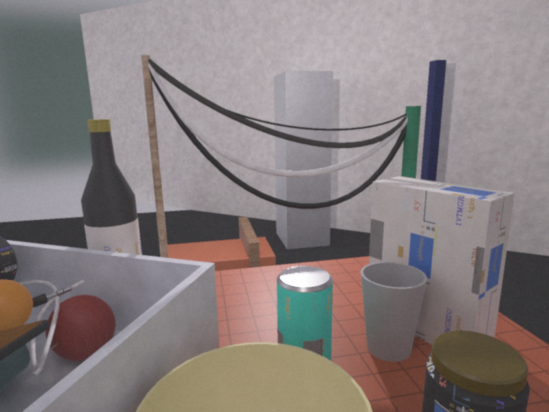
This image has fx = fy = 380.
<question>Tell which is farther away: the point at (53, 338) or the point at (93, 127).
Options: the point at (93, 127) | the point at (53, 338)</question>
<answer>the point at (93, 127)</answer>
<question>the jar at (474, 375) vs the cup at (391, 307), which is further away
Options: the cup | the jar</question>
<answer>the cup</answer>
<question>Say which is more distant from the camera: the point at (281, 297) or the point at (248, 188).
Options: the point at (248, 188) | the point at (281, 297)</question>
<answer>the point at (248, 188)</answer>
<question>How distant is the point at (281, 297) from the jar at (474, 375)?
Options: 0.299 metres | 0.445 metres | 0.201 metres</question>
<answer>0.201 metres</answer>
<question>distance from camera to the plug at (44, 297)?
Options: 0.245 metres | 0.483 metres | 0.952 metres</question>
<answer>0.483 metres</answer>
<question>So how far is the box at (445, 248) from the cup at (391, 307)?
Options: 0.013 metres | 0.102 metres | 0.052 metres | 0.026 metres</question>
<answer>0.102 metres</answer>
